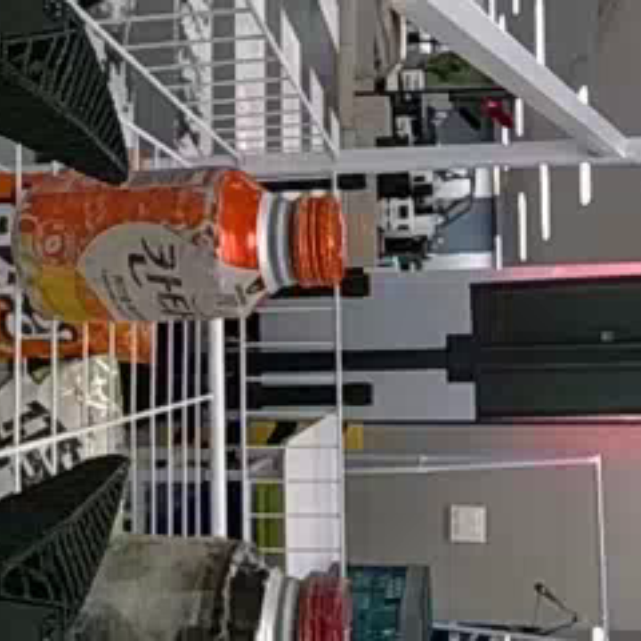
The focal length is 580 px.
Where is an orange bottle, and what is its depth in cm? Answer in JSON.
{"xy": [177, 247], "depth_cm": 22.0}
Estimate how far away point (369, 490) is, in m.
2.10
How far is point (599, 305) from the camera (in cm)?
131.8
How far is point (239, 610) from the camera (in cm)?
21.7
